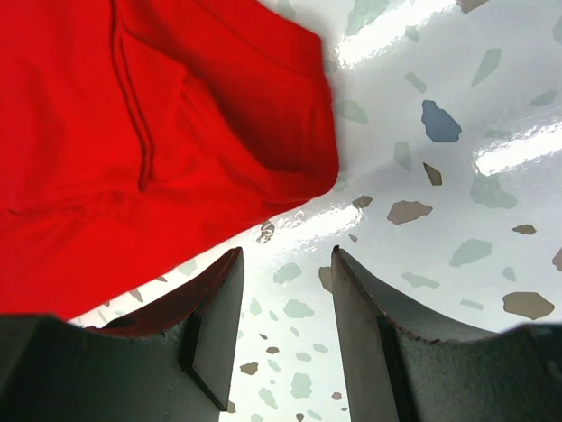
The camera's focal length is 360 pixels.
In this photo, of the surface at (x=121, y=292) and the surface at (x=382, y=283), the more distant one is the surface at (x=121, y=292).
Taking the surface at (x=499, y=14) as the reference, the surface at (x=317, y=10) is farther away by 2.2 centimetres.
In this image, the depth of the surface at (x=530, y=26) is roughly 12.8 centimetres.
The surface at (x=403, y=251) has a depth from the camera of 18.1 centimetres.
